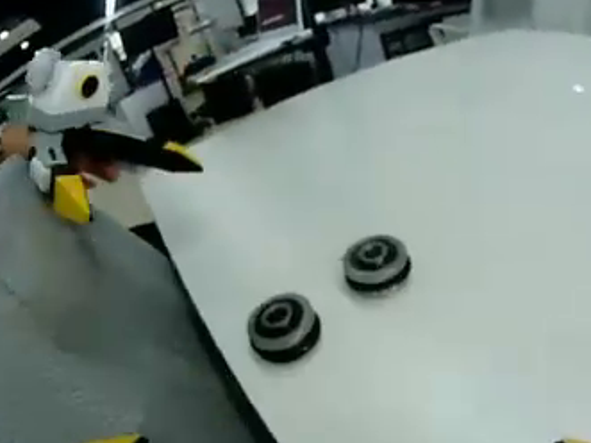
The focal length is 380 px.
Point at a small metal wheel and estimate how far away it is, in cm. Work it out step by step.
Location: (284, 329)
Opposite edges: (253, 349), (313, 309)
Span in the image = sqrt((313 - 253)**2 + (349 - 309)**2) = 72 px
True span ~ 4.1 cm
Depth = focal length * true span / span in the image = 380 * 4.1 / 72 = 21.6 cm
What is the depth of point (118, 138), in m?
0.288
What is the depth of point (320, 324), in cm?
22.0
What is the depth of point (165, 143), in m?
0.319
